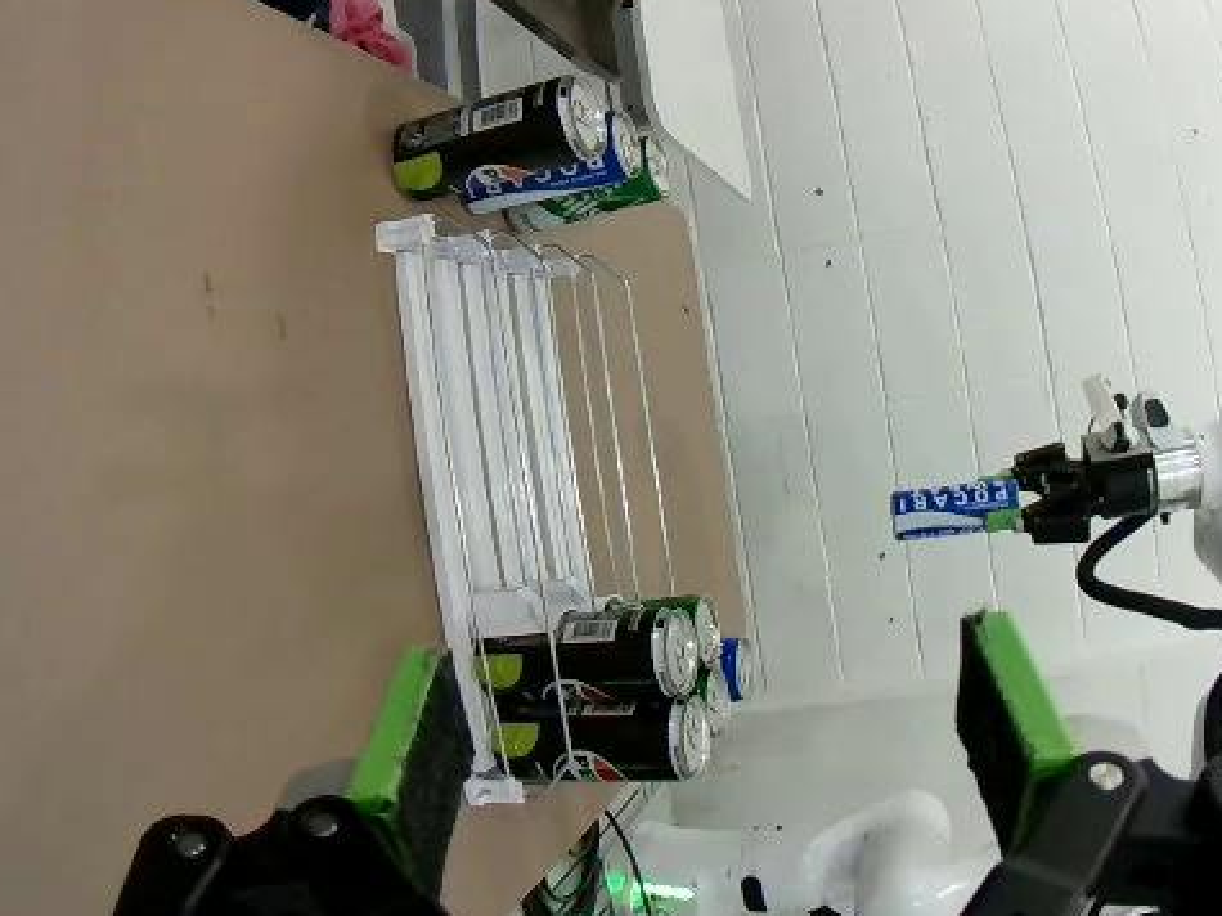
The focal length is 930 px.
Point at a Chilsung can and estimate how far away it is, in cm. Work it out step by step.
Position in the image: (623, 150)
Opposite edges: (471, 210), (636, 139)
Size in pixels = √((636 − 471)² + (210 − 139)²) = 180 px
Actual size ≈ 13.4 cm
Distance = focal length × actual size ÷ size in pixels = 930 × 13.4 ÷ 180 = 69.2 cm
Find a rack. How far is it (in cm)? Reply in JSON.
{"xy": [510, 322], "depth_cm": 69.8}
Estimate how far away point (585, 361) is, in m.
0.845
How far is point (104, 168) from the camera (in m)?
0.342
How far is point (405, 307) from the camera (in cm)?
56.7
